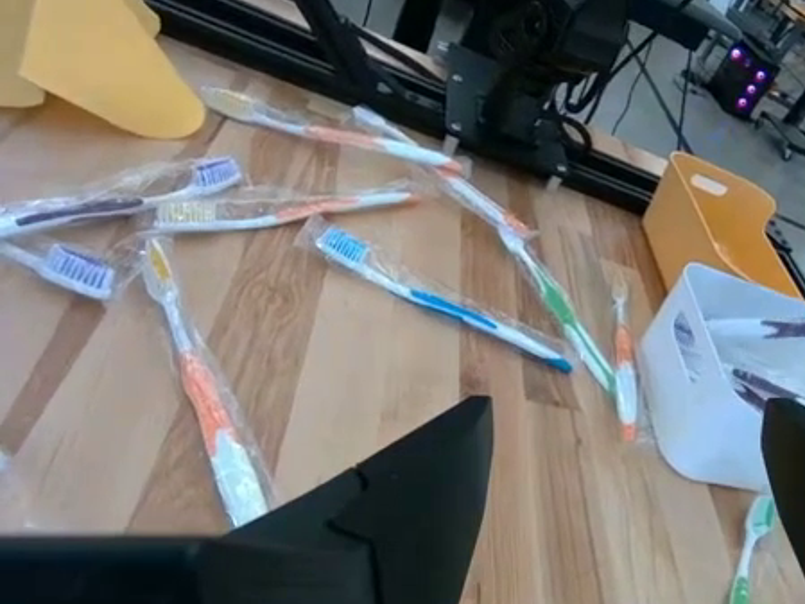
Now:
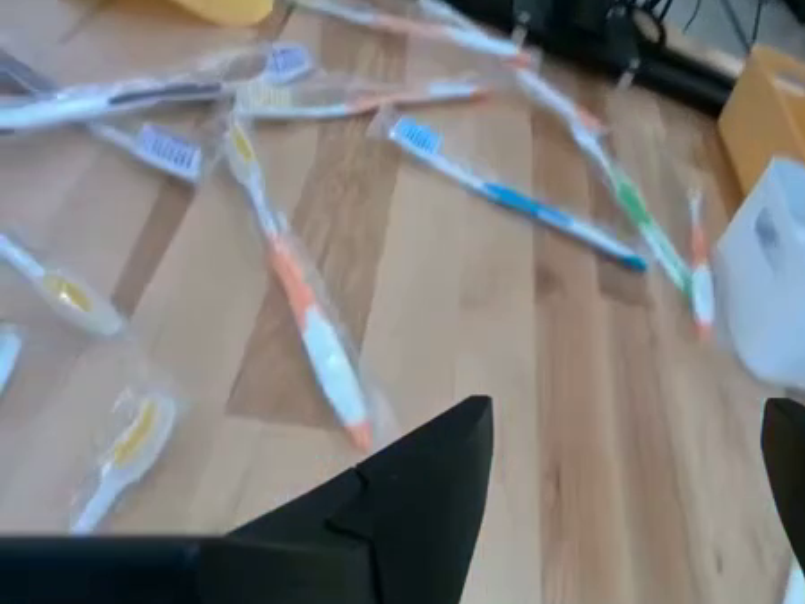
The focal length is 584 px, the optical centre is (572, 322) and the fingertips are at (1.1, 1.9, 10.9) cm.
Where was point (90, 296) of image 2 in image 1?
out of view
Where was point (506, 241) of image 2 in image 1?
[431, 348]
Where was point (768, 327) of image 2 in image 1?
[688, 427]
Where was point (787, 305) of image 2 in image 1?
[704, 405]
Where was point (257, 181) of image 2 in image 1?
[173, 299]
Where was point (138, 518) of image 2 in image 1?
out of view
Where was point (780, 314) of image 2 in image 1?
[698, 415]
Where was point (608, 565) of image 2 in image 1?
out of view
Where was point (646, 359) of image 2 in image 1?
[571, 465]
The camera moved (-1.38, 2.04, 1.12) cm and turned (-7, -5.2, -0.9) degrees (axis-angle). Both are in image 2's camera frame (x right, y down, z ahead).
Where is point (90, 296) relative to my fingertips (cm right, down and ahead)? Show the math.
Same point in image 1: out of view, so can't triangulate
Depth ≈ 22.2 cm
Right of the camera ≈ -18.6 cm
Down from the camera ≈ -1.0 cm
Offset = (right, down, depth) − fingertips = (-18.6, -1.0, 22.2) − (1.1, 1.9, 10.9) = (-19.7, -2.9, 11.3) cm
Would the fingertips close on that exact spot? no
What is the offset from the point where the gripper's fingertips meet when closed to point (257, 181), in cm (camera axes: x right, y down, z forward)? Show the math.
Same point in image 1: (173, 299)
Lens distortion: small
Without the rotation = (173, 299) rotated by (7, 5.2, 0.9) degrees = (243, 224)
Shift in y = 224 − 181 = 43 px
Pixels from centre = 224 − 322 = -98 px
Depth = (focal length × move down − pixels from centre × move ahead) ÷ shift = (584 × 2.04 − (-98) × 1.12) ÷ 43 = (1191.36 − (-109.76)) ÷ 43 = 1301.12 ÷ 43 = 30.3 cm
Right of the camera ≈ -16.6 cm
Down from the camera ≈ -7.3 cm
Offset = (right, down, depth) − fingertips = (-16.6, -7.3, 30.3) − (1.1, 1.9, 10.9) = (-17.7, -9.2, 19.4) cm
Would the fingertips close on that exact spot? no
